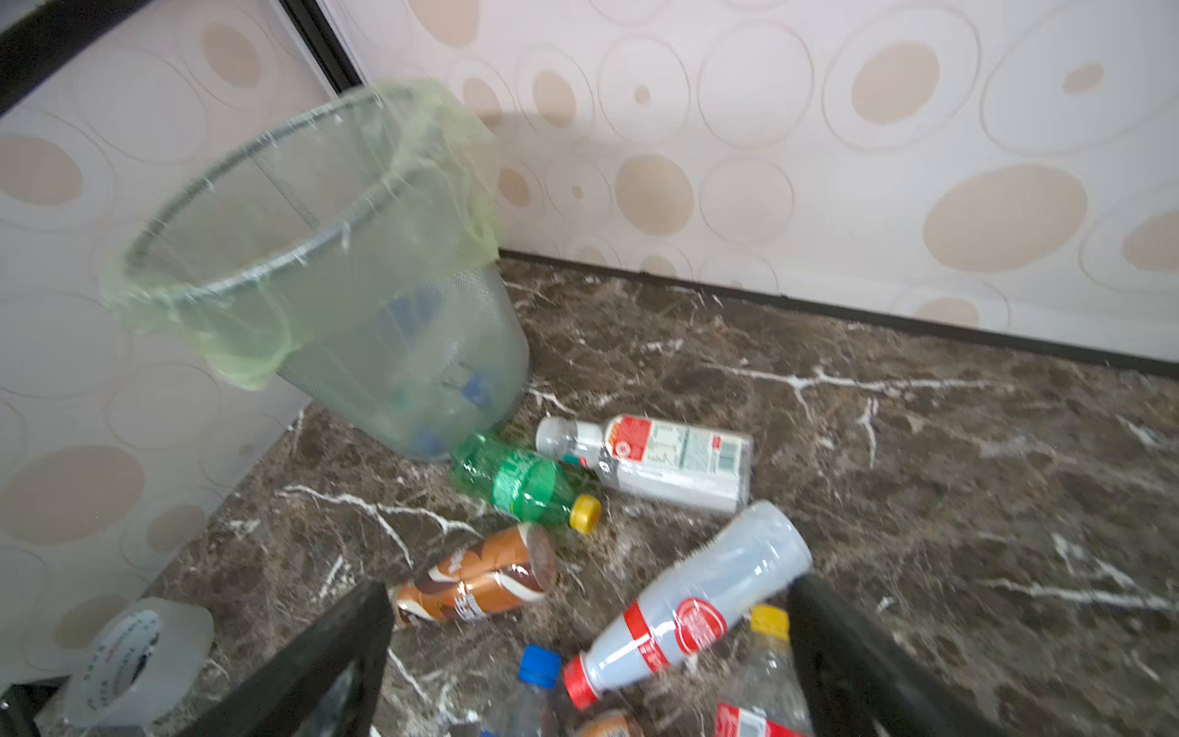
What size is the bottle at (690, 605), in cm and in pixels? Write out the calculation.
Actual span ≈ 20.3 cm
Opposite edges: (571, 698), (793, 526)
Span in pixels = √((793 − 571)² + (698 − 526)²) = 281 px
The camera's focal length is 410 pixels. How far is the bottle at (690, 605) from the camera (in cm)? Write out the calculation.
Depth = focal length × actual span ÷ span in pixels = 410 × 20.3 ÷ 281 = 29.6 cm
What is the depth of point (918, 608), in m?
0.31
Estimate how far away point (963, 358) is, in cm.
40.8
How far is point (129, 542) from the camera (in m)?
0.51
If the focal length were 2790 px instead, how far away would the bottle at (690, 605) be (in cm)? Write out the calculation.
Depth = focal length × actual span ÷ span in pixels = 2790 × 20.3 ÷ 281 = 201.6 cm
